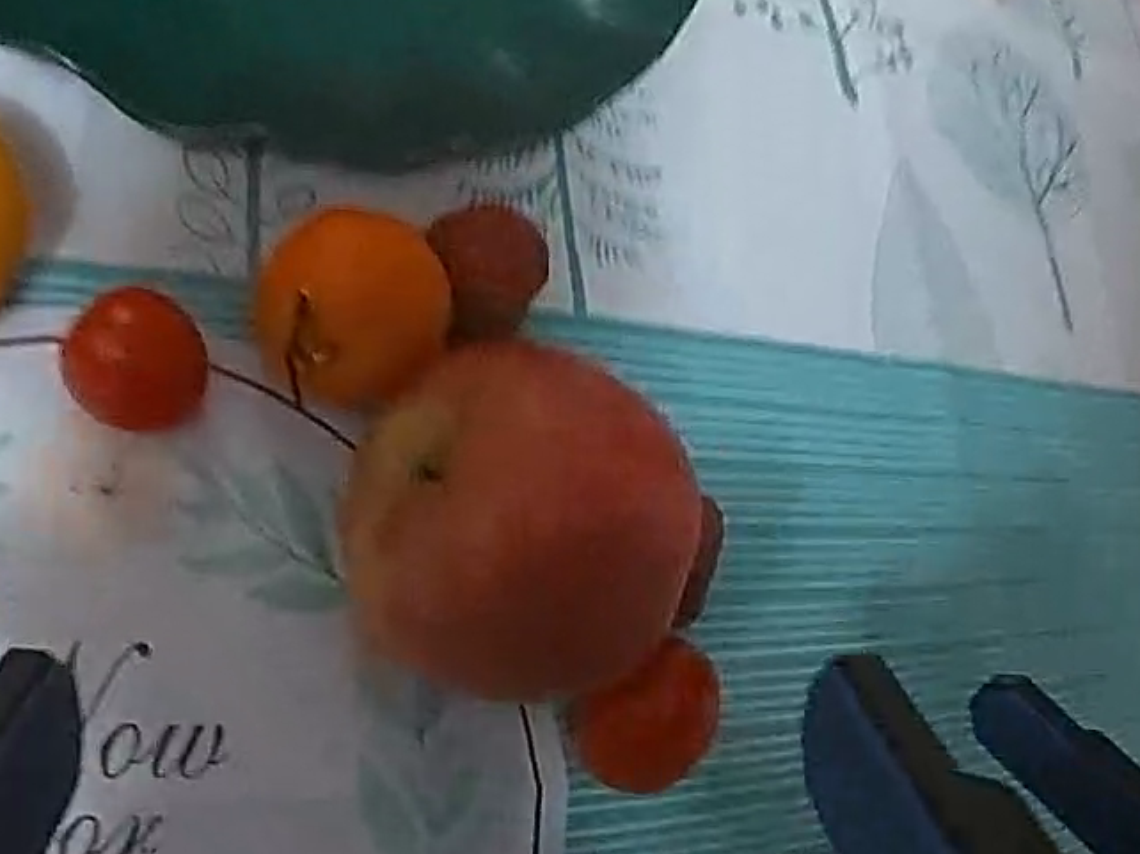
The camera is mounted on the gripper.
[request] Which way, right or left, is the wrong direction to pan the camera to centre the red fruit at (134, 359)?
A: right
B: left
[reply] A
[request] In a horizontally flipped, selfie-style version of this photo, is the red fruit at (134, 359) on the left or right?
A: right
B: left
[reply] A
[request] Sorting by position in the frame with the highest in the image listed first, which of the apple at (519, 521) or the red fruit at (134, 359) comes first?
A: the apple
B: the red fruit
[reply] B
